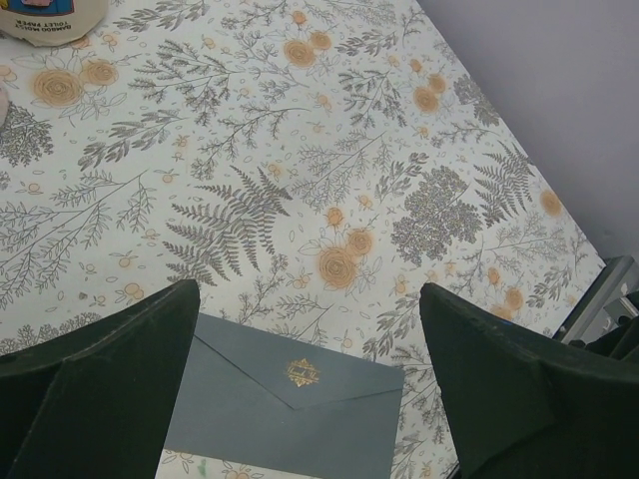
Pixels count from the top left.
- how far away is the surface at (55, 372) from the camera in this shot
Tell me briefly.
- Around 0.067m.
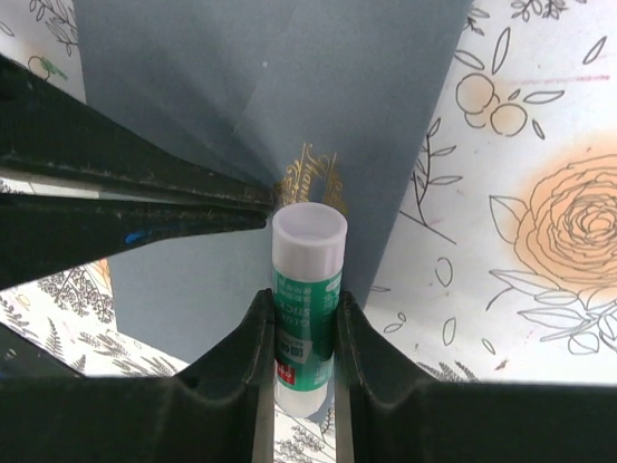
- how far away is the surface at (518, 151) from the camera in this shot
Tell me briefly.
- Around 0.110m.
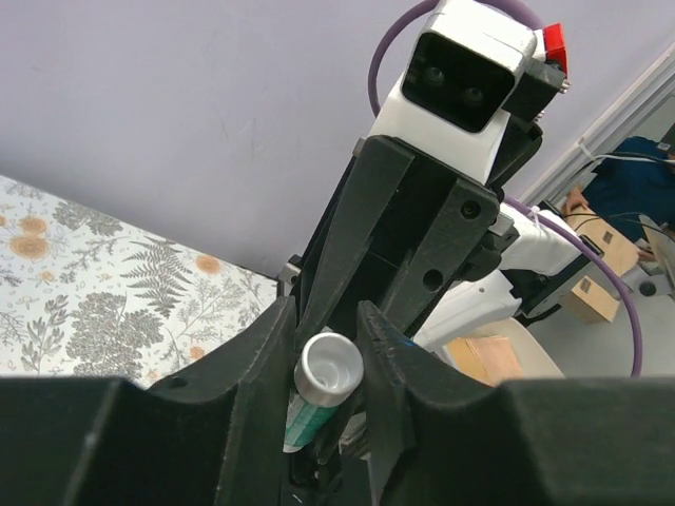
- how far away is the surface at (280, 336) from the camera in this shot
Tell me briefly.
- Around 0.104m.
